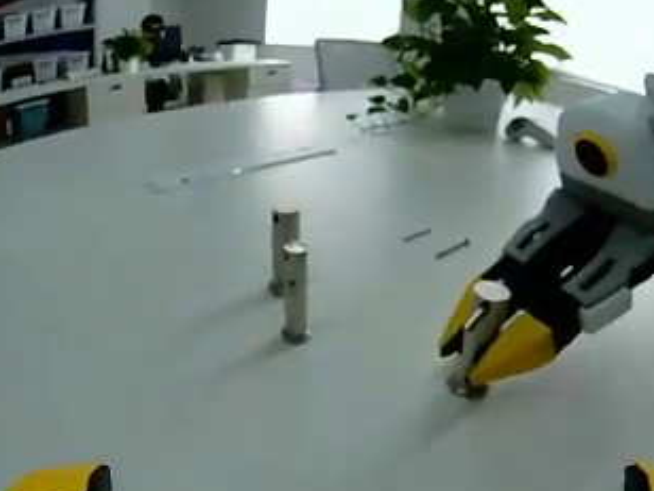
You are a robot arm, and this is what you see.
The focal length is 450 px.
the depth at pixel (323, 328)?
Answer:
Pixel (323, 328) sits about 28.7 cm away.
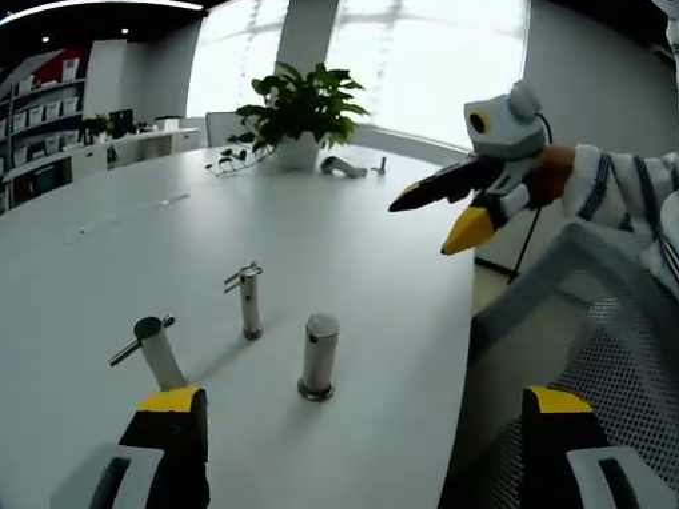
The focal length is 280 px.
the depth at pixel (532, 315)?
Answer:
Pixel (532, 315) sits about 22.6 cm away.
